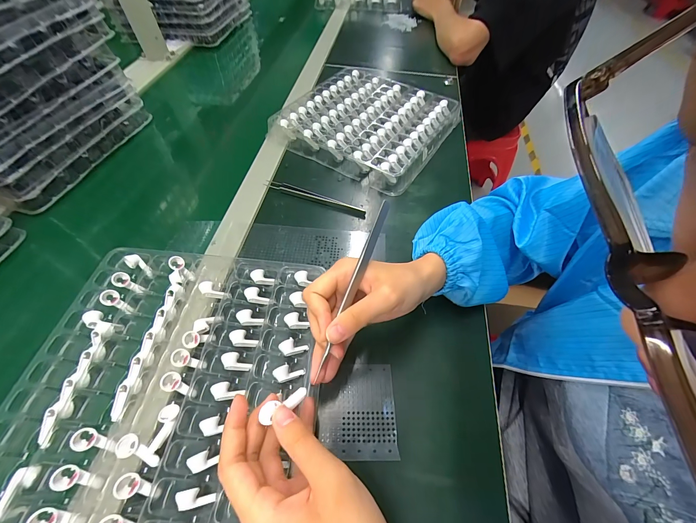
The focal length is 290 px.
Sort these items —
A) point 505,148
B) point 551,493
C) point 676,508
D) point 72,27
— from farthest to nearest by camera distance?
1. point 505,148
2. point 72,27
3. point 551,493
4. point 676,508

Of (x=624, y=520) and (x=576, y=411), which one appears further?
(x=576, y=411)

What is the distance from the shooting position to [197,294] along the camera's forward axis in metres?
0.307

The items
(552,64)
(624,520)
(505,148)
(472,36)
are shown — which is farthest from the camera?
(505,148)

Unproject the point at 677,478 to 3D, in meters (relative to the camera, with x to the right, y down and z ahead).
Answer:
(0.225, 0.149, 0.201)

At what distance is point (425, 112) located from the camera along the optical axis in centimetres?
52.5

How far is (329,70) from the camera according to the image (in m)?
0.644

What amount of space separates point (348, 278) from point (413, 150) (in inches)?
12.36

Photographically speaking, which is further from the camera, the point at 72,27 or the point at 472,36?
the point at 472,36

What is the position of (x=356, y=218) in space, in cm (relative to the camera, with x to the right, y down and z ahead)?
(1.2, -5.9, 40.9)

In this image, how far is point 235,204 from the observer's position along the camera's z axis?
408 mm

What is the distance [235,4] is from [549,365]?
108.4cm

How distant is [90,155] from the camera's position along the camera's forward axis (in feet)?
1.512

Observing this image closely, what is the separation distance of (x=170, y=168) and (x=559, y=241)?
695 mm

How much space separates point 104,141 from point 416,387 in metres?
0.594

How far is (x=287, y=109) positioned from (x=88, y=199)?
35.8cm

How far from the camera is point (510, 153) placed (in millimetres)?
1098

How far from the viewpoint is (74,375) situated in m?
0.263

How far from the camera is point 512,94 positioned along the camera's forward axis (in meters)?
0.880

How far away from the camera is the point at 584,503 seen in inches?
11.84

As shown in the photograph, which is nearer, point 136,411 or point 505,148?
point 136,411

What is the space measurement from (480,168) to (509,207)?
1.331 m

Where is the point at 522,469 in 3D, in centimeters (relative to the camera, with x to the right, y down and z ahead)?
(21.9, 26.1, 36.9)
